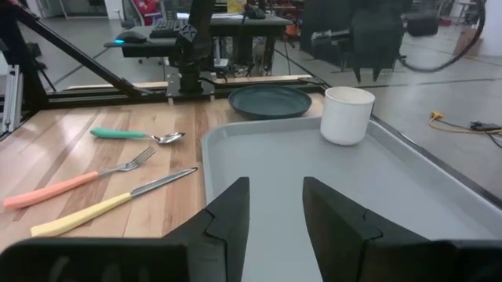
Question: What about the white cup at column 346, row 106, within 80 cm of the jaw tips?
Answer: Yes

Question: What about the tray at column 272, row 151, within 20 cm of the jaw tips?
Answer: No

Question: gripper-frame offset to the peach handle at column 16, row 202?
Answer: 31.6 cm left / 13.3 cm down / 18.3 cm forward

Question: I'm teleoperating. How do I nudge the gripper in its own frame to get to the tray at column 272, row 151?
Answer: 2.5 cm right / 12.3 cm down / 33.1 cm forward

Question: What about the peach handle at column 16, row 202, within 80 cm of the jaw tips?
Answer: Yes

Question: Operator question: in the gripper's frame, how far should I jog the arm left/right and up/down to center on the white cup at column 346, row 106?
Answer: 14.8 cm right / 4.0 cm down

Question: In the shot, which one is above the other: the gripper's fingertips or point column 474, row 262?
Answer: The gripper's fingertips

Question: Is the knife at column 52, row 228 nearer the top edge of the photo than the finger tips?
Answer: No

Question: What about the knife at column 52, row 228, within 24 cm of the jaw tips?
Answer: No

